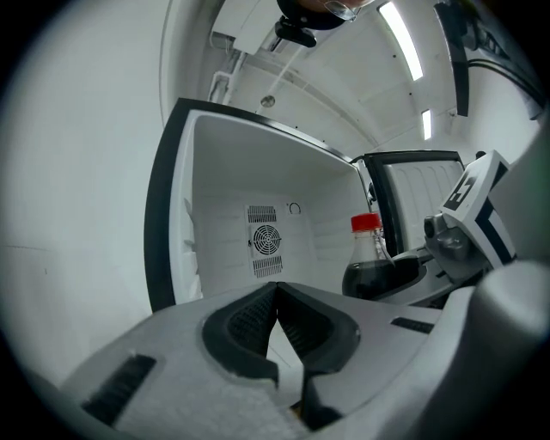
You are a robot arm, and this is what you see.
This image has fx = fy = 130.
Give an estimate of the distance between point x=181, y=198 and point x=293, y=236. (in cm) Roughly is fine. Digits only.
34
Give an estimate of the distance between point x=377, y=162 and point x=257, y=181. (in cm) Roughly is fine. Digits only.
30
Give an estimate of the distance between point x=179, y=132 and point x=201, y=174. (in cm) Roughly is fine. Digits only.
14
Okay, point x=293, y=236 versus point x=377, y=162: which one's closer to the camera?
point x=377, y=162
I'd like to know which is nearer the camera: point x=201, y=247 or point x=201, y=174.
point x=201, y=174
